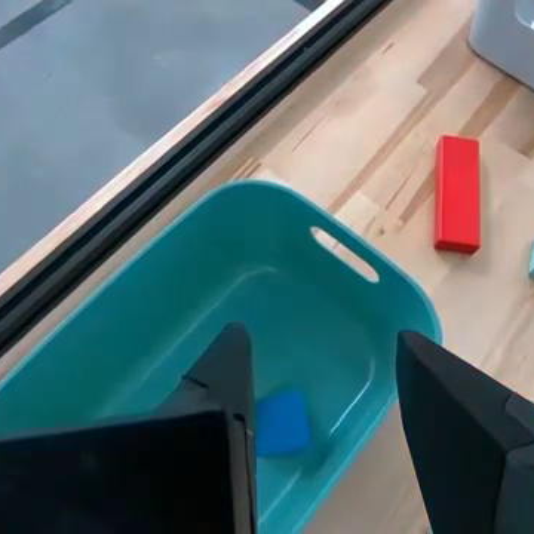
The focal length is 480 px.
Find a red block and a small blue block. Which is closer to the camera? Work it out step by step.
Red block: pixel (459, 150), depth ≈ 35.9 cm
Small blue block: pixel (284, 438), depth ≈ 26.7 cm
Comparison: 26.7 < 35.9
Answer: small blue block
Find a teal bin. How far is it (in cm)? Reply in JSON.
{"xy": [238, 266], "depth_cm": 31.4}
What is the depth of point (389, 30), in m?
0.423
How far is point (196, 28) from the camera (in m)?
1.577
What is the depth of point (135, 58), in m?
1.514
